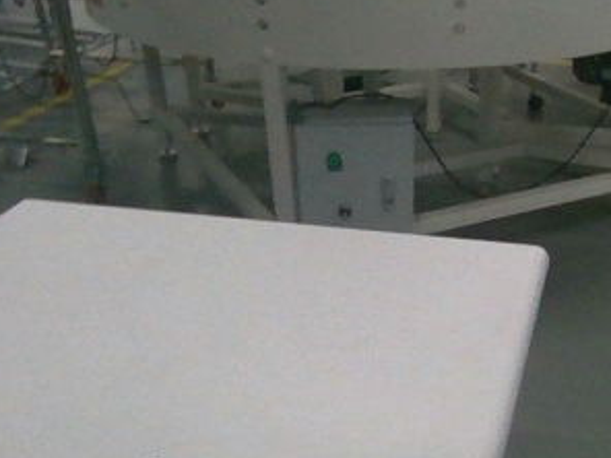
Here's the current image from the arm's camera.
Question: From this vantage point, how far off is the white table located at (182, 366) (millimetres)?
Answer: Approximately 573 millimeters.

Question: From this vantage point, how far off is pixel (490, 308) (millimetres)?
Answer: Approximately 598 millimeters.

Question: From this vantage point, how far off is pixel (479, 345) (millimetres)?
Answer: Approximately 556 millimeters.

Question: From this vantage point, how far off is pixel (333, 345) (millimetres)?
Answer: Approximately 574 millimeters.

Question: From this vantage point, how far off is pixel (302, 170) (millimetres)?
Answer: Approximately 1820 millimeters.

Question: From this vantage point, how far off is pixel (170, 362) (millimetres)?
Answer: Approximately 577 millimeters.

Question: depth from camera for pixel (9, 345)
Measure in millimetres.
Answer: Approximately 617 millimeters.

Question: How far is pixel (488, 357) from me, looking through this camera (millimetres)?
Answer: Approximately 543 millimeters.

